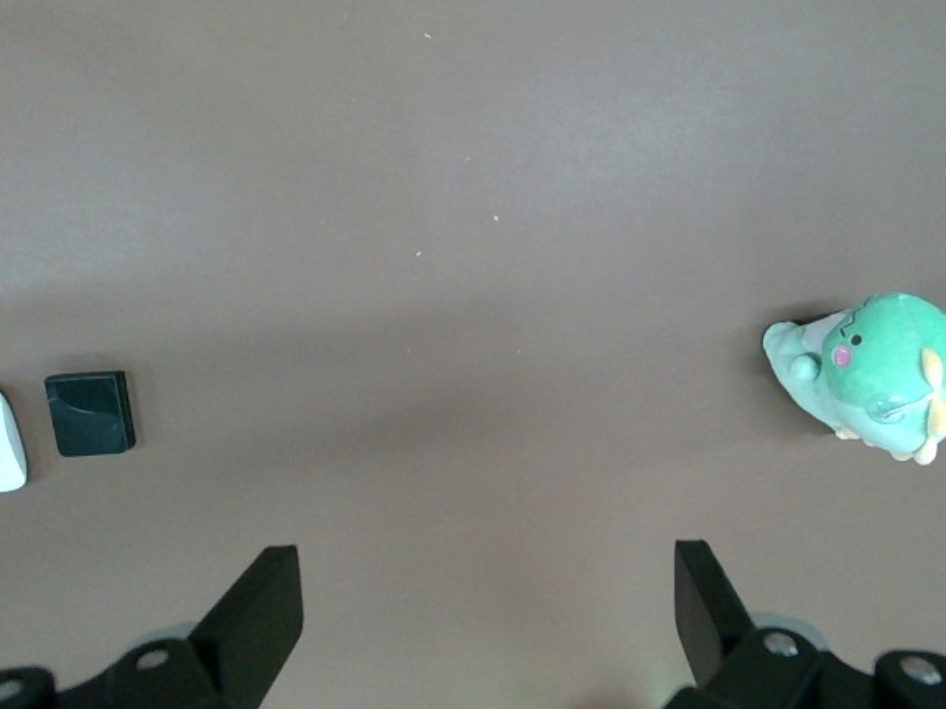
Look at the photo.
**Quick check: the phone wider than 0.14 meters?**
No

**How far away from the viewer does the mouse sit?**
Around 0.643 meters.

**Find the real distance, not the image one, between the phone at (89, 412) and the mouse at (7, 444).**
They're about 0.099 meters apart.

